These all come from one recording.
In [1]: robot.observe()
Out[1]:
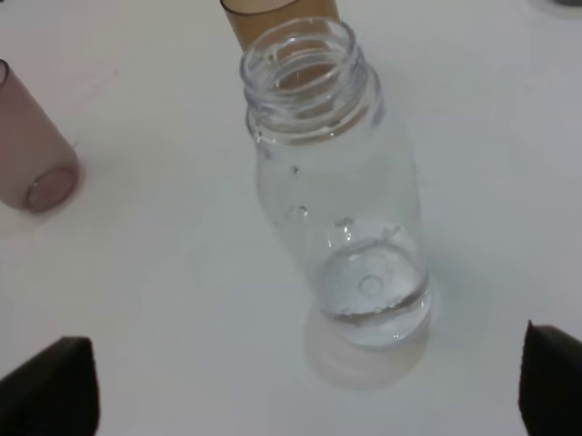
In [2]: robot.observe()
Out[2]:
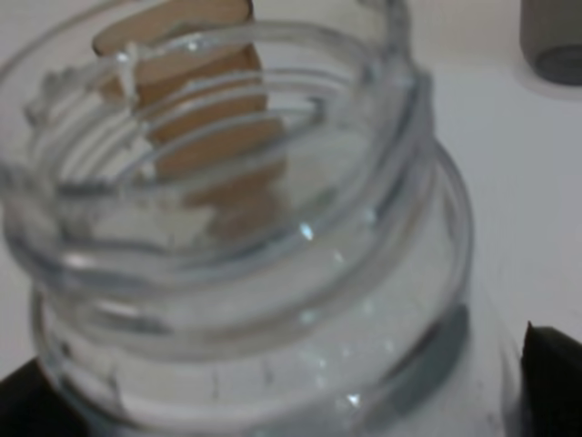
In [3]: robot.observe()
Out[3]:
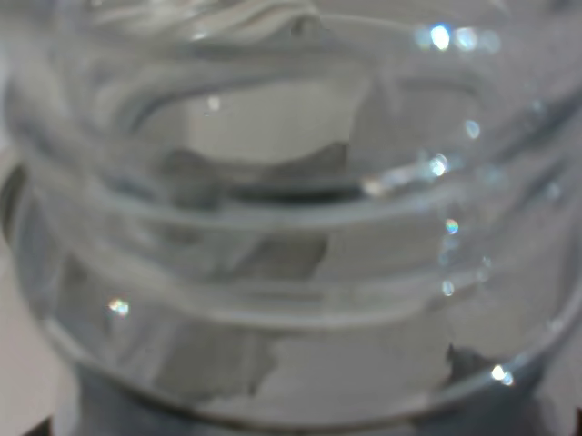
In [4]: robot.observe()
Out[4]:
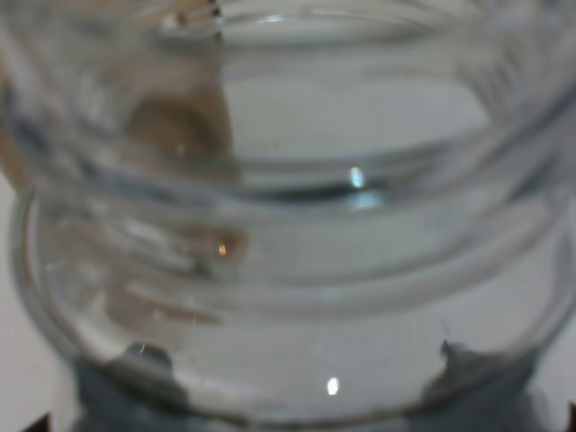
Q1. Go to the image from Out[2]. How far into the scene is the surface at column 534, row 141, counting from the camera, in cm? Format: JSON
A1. {"value_cm": 27.0}

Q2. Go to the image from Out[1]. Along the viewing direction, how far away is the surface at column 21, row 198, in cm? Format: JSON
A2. {"value_cm": 38.1}

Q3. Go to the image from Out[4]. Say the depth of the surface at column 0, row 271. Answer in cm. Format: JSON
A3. {"value_cm": 20.0}

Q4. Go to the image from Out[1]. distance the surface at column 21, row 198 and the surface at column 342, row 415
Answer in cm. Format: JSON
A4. {"value_cm": 26.2}

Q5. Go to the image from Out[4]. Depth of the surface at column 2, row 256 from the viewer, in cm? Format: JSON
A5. {"value_cm": 20.5}

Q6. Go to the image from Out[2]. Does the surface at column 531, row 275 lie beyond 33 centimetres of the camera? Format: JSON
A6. {"value": false}

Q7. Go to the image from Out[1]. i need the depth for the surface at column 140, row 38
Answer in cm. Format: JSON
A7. {"value_cm": 49.3}

